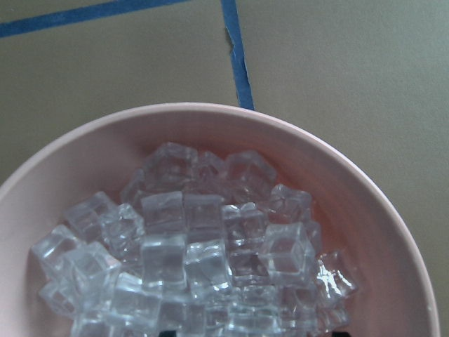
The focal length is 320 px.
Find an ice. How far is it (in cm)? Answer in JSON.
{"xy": [83, 215], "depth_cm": 18.0}
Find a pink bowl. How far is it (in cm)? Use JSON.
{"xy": [95, 157], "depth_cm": 15.6}
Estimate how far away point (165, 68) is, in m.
0.230
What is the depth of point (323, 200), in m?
0.173
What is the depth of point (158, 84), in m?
0.230
